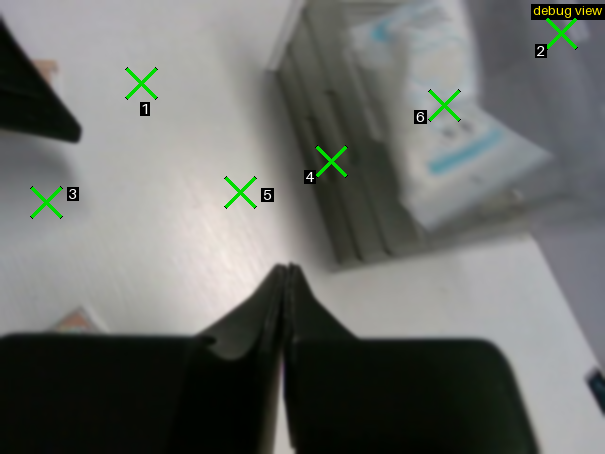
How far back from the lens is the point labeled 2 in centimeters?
approximately 34.9 cm
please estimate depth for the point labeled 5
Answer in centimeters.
approximately 40.1 cm
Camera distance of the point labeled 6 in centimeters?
approximately 26.2 cm
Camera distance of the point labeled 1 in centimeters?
approximately 39.0 cm
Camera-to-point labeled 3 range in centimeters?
approximately 33.9 cm
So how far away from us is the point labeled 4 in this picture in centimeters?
approximately 36.6 cm
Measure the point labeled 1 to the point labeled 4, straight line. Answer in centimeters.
approximately 21.9 cm
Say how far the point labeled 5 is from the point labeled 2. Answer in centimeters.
approximately 35.0 cm
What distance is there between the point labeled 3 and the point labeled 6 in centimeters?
approximately 35.3 cm
